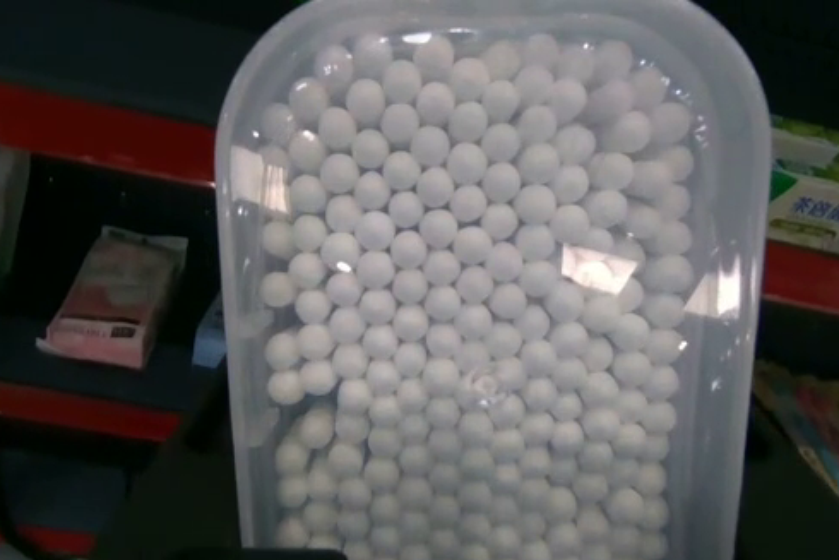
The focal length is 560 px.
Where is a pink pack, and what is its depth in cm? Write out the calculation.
Pixel: (101, 331)
Edges: (76, 279), (163, 314)
Apparent size = √((163 − 76)² + (314 − 279)²) = 94 px
Physical size ≈ 12.3 cm
Depth = focal length × physical size / apparent size = 560 × 12.3 / 94 = 73.3 cm
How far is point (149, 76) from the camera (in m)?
0.366
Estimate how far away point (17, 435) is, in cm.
95.2
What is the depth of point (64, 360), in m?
0.677
